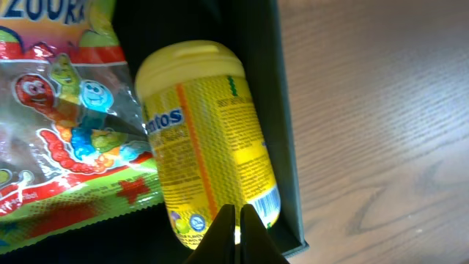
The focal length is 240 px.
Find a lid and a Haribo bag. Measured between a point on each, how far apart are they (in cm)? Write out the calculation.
Lid: at (187, 61), depth: about 9.6 cm
Haribo bag: at (78, 178), depth: about 12.9 cm
Offset in the image plane: about 8.6 cm
Depth offset = 12.9 - 9.6 = 3.3 cm
Distance = sqrt(offset in the image plane^2 + depth offset^2) = sqrt(8.6^2 + 3.3^2) = 9.2 cm
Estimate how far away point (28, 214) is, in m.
0.126
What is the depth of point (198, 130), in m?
0.092
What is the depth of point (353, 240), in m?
0.247
